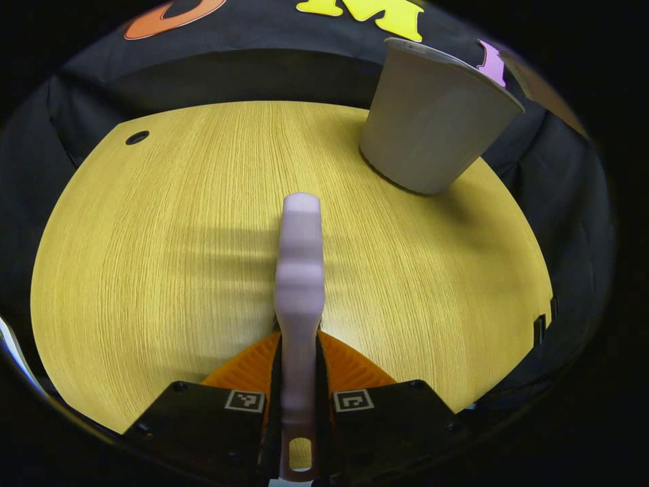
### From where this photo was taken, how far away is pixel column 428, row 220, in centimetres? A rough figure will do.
Pixel column 428, row 220 has a depth from the camera of 22 cm.

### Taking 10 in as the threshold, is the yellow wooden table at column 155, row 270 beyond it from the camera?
No

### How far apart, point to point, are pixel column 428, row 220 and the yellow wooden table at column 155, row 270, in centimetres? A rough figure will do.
As the crow flies, pixel column 428, row 220 to the yellow wooden table at column 155, row 270 is 27 cm.

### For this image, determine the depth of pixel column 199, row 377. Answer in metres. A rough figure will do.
From the viewpoint of this photo, pixel column 199, row 377 is 0.10 m away.

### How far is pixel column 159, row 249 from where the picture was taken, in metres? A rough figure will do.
In camera coordinates, pixel column 159, row 249 has a depth of 0.14 m.

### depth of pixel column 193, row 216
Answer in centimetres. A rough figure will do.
From the viewpoint of this photo, pixel column 193, row 216 is 16 cm away.

